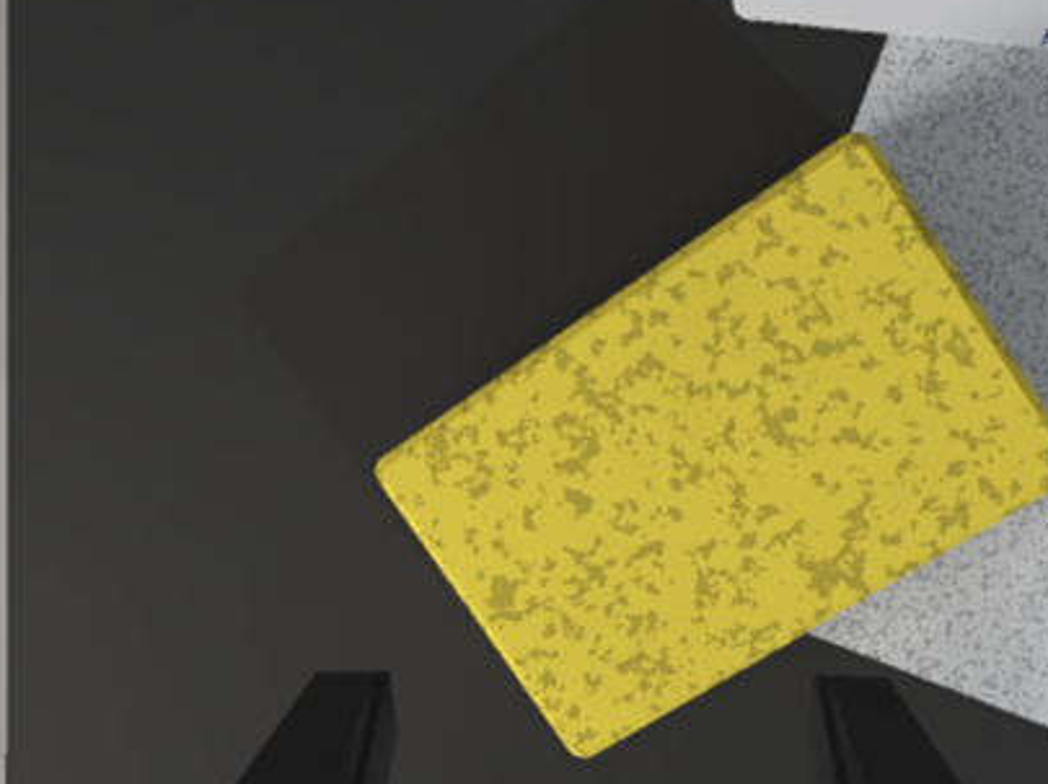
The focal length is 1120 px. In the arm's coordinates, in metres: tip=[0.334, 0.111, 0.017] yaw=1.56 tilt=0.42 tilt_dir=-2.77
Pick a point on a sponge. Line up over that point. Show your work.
Sponge: pixel (728, 451)
Going straight down, the gripper lands at: (697, 465)
Gap right in the picture ≈ 0.005 m
Gap up in the picture ≈ 0.002 m
Picture right, in the arm's axes = (cos(yaw), sin(yaw)) = (cos(1.56), sin(1.56)) = (0.011, 1.000)
Picture up, in the arm's axes = (-sin(yaw), cos(yaw)) = (-1.000, 0.011)
Move = gap right × picture right + gap up × picture up = 0.005 × (0.011, 1.000) + 0.002 × (-1.000, 0.011) = (-0.002, 0.005) m
Target = tip + move = (0.334, 0.111) + (-0.002, 0.005) = (0.332, 0.116) m
Distance to move = √((-0.002)² + 0.005²) = 0.005 m
Lined up before the move (within 0.02 m)? 0.005 < 0.02, so yes
